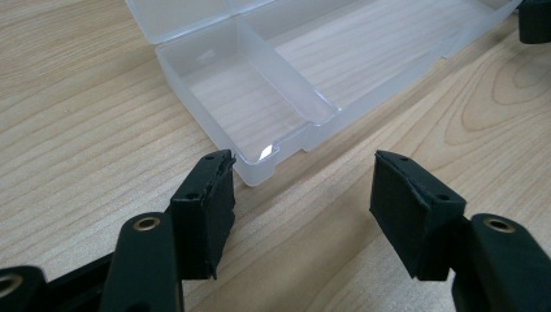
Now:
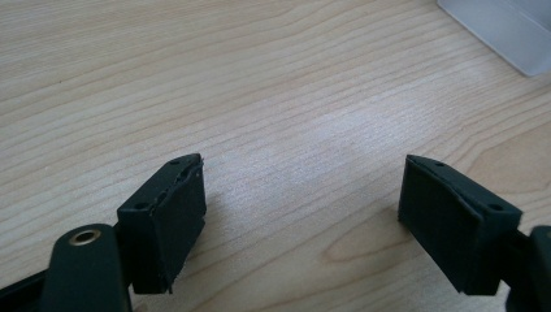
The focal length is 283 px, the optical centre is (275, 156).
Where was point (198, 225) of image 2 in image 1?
on the gripper
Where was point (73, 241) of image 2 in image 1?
on the gripper
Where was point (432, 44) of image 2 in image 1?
[148, 152]
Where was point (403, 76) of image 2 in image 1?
[92, 213]
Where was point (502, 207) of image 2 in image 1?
on the gripper
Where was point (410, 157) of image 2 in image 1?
on the gripper
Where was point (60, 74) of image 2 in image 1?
out of view
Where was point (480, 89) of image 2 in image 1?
hidden
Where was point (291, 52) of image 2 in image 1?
out of view
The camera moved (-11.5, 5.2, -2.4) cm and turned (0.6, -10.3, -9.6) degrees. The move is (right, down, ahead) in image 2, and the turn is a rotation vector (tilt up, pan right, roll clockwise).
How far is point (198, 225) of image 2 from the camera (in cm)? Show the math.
In image 1: it moves with the camera, so can't triangulate
Depth by eye ≈ 8.9 cm
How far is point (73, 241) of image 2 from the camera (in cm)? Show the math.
In image 1: it moves with the camera, so can't triangulate
Depth by eye ≈ 5.8 cm
